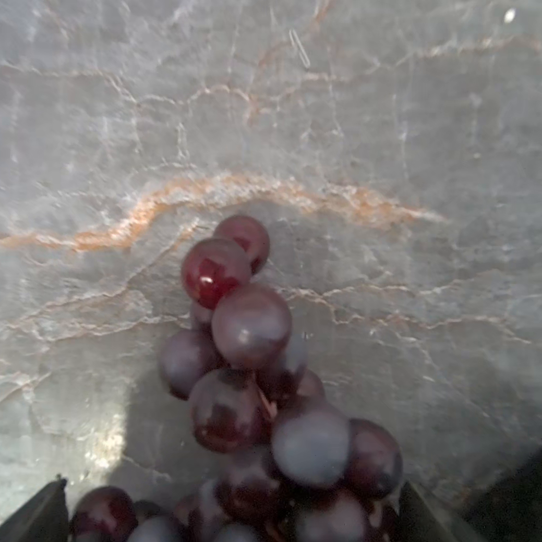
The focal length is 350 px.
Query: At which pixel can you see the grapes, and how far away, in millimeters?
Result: (x=250, y=325), 78 millimetres
